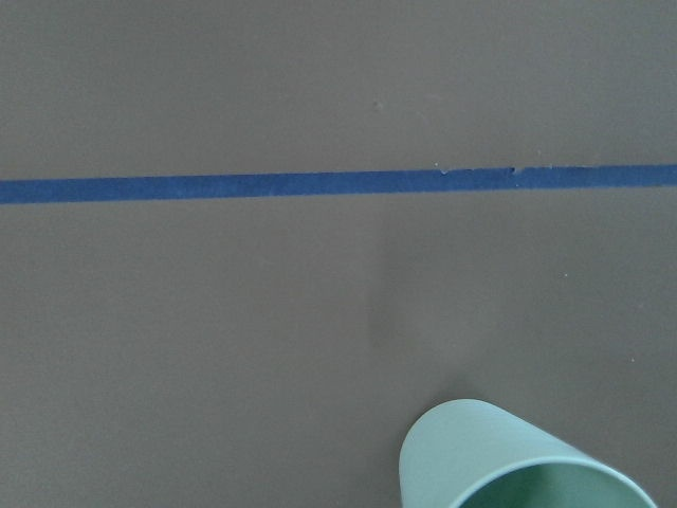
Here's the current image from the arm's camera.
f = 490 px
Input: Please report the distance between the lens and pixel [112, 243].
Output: 205 millimetres
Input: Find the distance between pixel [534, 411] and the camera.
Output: 217 millimetres
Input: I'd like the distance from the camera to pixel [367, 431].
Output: 214 millimetres
